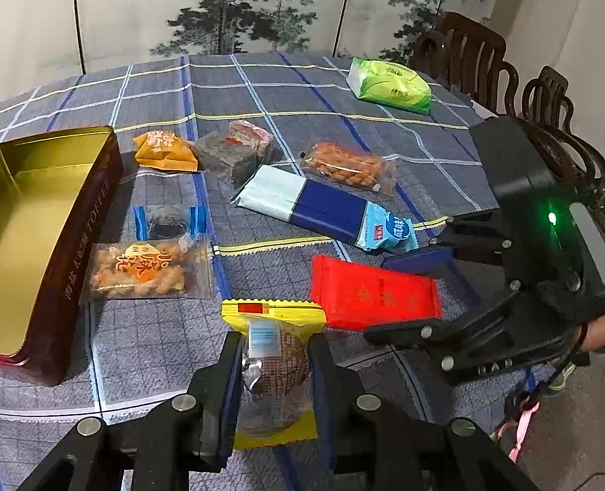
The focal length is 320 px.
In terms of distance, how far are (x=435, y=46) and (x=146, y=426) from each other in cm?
155.5

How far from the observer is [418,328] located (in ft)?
0.58

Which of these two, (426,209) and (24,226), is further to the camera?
(426,209)

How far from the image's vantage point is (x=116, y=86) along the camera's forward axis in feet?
1.37

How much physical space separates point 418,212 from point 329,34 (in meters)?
1.12

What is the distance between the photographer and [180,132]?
342 mm

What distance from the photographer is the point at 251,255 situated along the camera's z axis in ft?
0.80

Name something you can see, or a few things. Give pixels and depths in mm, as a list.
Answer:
- small yellow-wrapped round brown cake (274, 364): 103 mm
- round desk (154, 360): 177 mm
- long blue-and-white cracker pack (326, 208): 273 mm

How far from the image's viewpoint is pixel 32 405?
0.13m

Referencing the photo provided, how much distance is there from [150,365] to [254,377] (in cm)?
11.2

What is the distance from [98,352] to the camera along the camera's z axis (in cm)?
17.0

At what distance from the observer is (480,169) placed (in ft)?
1.40

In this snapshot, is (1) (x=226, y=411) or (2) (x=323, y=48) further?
(2) (x=323, y=48)

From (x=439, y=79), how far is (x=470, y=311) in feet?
4.44

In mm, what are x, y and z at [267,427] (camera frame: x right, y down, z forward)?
(-12, 68, 104)

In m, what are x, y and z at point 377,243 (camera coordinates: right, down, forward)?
(0.061, -0.002, 0.253)

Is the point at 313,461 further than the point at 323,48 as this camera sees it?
No

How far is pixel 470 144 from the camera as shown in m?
0.48
